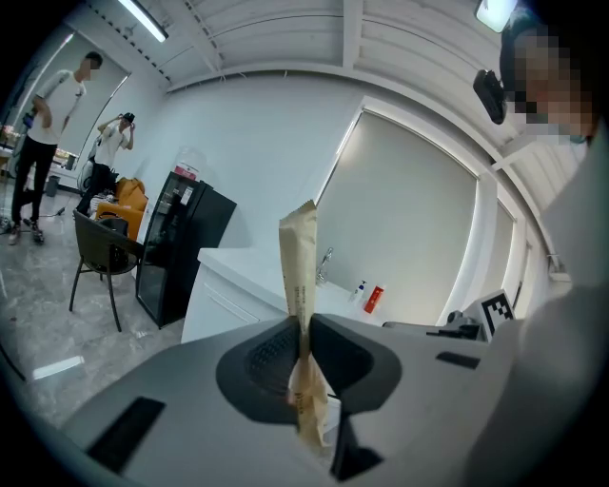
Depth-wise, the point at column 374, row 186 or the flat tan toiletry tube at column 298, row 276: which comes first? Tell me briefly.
The flat tan toiletry tube at column 298, row 276.

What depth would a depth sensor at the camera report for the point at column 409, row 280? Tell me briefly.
Looks like 42.2 inches.

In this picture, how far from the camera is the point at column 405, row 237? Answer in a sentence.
Its depth is about 43.2 inches.

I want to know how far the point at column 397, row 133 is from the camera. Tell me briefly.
46.2 inches.

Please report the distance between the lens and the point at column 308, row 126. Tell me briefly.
About 41.5 inches from the camera.

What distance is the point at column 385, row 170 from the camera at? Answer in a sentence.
The point at column 385, row 170 sits about 45.4 inches away.

